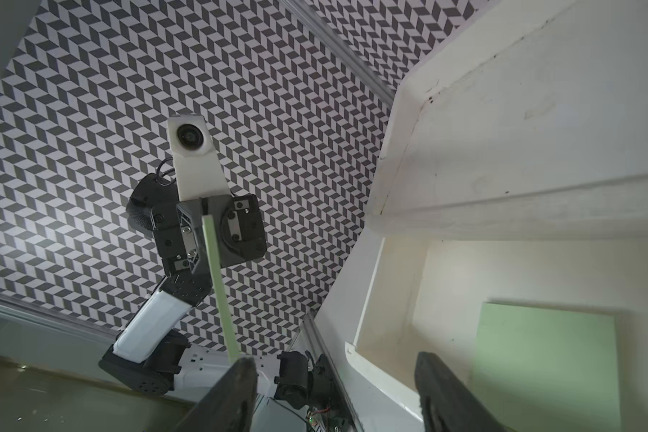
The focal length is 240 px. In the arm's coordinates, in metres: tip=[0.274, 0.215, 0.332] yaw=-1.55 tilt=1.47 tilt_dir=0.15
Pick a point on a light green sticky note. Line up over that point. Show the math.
Light green sticky note: at (545, 375)
Spot straight below the gripper: (439, 414)
Gap right in the image ≈ 0.040 m
Gap up in the image ≈ 0.022 m
Image right, in the arm's axes = (cos(yaw), sin(yaw)) = (cos(-1.55), sin(-1.55)) = (0.021, -1.000)
Image up, in the arm's axes = (-sin(yaw), cos(yaw)) = (1.000, 0.021)
Move = gap right × image right + gap up × image up = 0.040 × (0.021, -1.000) + 0.022 × (1.000, 0.021) = (0.023, -0.040) m
New position = tip + move = (0.274, 0.215) + (0.023, -0.040) = (0.297, 0.175) m
Distance to move = √(0.023² + (-0.040)²) = 0.046 m
Lined up to begin with (within 0.02 m)? 0.046 ≥ 0.02, so no
